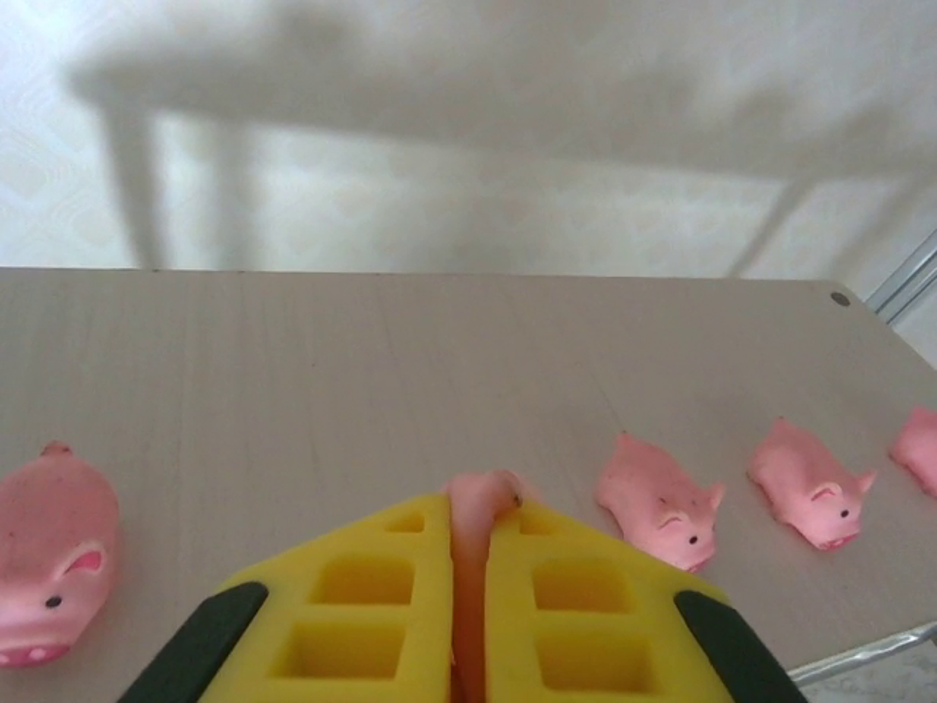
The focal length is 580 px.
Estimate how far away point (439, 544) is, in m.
0.07
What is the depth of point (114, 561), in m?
0.14
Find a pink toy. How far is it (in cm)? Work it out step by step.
Position in the image: (60, 516)
Edges: (60, 443), (60, 656)
Apparent size = 656 − 443 = 213 px
Actual size ≈ 5.2 cm
Depth = focal length × actual size / apparent size = 580 × 5.2 / 213 = 14.2 cm
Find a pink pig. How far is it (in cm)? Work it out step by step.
Position in the image: (814, 497)
Edges: (787, 524), (831, 453)
Apparent size = √((831 − 787)² + (524 − 453)²) = 84 px
Actual size ≈ 3.3 cm
Depth = focal length × actual size / apparent size = 580 × 3.3 / 84 = 22.8 cm
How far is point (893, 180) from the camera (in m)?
0.55
